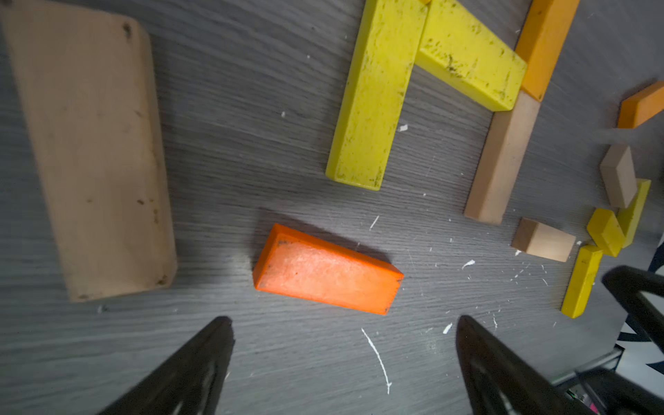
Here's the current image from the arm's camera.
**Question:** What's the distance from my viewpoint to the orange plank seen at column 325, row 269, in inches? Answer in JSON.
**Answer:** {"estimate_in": 4.8}

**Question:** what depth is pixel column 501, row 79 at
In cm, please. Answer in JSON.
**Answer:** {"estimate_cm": 14.8}

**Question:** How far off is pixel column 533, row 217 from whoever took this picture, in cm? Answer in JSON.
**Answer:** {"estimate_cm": 23.0}

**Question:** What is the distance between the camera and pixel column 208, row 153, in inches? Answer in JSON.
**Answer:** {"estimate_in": 4.0}

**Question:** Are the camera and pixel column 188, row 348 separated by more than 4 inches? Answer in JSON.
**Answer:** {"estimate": false}

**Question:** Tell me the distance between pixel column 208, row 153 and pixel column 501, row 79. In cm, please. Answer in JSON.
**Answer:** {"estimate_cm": 17.6}

